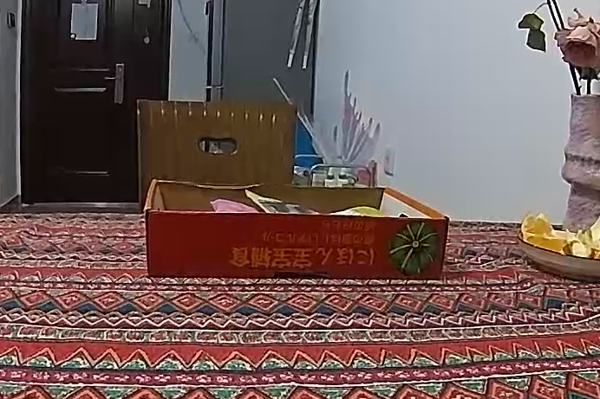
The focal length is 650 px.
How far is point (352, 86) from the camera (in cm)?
265.2
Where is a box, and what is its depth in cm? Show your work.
Position in the image: (190, 240)
Edges: (145, 228), (446, 233)
Size in the image = sqrt((446 - 145)^2 + (233 - 228)^2) = 301 px
Physical size: about 32.0 cm
Distance from the camera = focal length * physical size / size in the image = 650 * 32.0 / 301 = 69.1 cm
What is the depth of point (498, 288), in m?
0.660
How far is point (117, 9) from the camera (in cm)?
468.8
